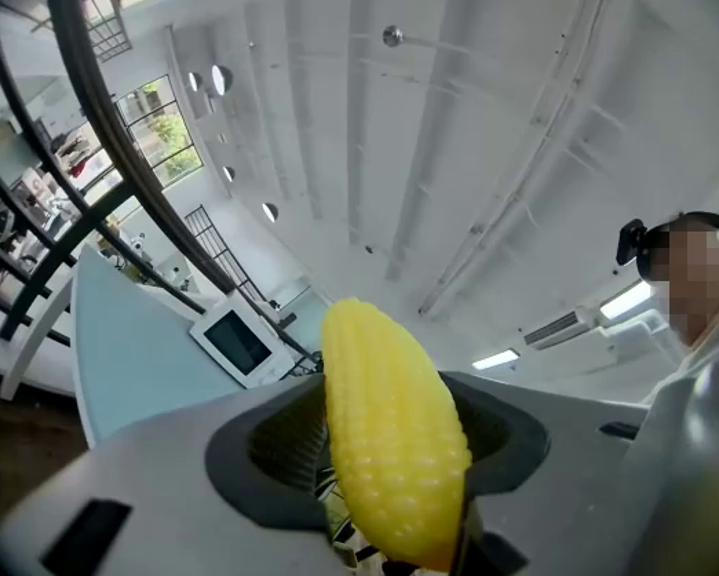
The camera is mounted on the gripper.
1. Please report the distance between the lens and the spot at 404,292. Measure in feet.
~16.8 feet
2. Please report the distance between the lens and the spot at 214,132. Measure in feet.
~13.8 feet
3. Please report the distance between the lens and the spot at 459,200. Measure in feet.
~8.0 feet
